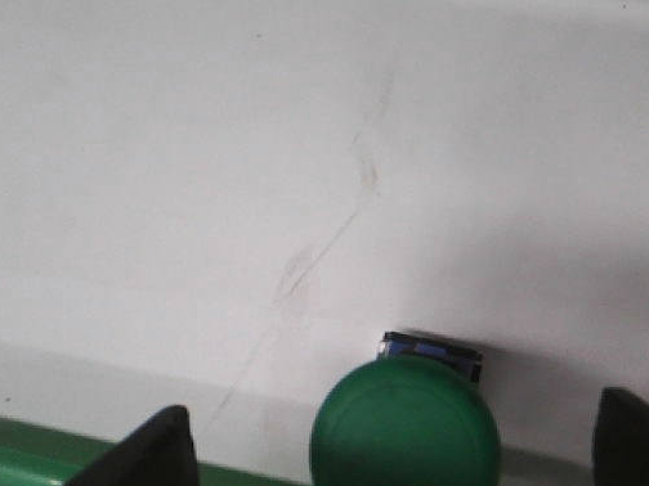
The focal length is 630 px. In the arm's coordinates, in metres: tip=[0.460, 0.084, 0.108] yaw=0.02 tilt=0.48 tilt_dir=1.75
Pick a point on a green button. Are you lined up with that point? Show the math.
Green button: at (406, 448)
Where the gripper would land: (408, 438)
Offset right in the picture ~ 0.000 m
Offset up in the picture ~ -0.002 m
Picture right, in the arm's axes = (cos(yaw), sin(yaw)) = (cos(0.02), sin(0.02)) = (1.000, 0.020)
Picture up, in the arm's axes = (-sin(yaw), cos(yaw)) = (-0.020, 1.000)
Move = offset right * picture right + offset up * picture up = 0.000 * (1.000, 0.020) + (-0.002) * (-0.020, 1.000) = (0.000, -0.002) m
New position = tip + move = (0.460, 0.084) + (0.000, -0.002) = (0.460, 0.082) m
Length of the move = sqrt(0.000**2 + (-0.002)**2) = 0.002 m
Lined up (within 0.02 m)? 0.002 < 0.02, so yes
